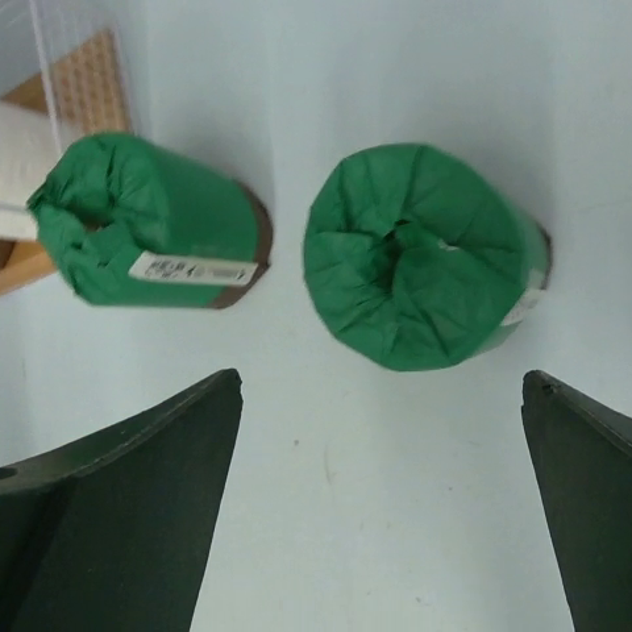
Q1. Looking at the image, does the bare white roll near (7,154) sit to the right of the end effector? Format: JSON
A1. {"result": false}

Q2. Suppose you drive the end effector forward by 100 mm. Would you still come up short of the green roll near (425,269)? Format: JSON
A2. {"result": false}

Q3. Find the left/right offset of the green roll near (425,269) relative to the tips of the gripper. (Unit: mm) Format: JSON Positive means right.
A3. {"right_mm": 20}

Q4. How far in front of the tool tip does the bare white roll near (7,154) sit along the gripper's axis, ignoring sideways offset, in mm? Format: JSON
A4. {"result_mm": 261}

